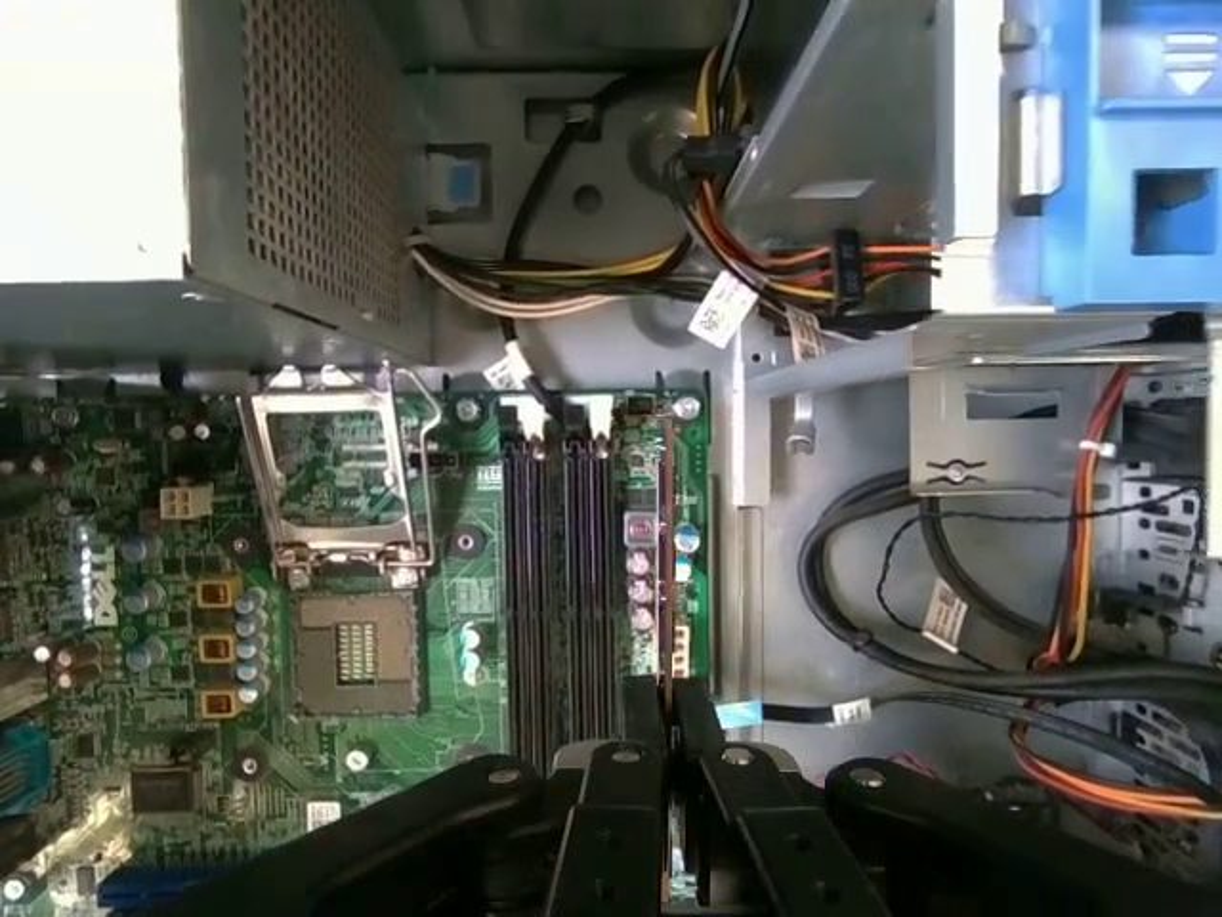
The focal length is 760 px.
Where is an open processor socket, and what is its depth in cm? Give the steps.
Position in the image: (354, 660)
Edges: (298, 655), (417, 655)
Size in pixels = 417 - 298 = 119 px
Actual size: about 3.9 cm
Distance = focal length * actual size / size in pixels = 760 * 3.9 / 119 = 24.9 cm
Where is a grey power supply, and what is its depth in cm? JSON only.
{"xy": [289, 172], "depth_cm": 14.0}
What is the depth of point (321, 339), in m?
0.176
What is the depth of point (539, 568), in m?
0.246
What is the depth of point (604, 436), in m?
0.237
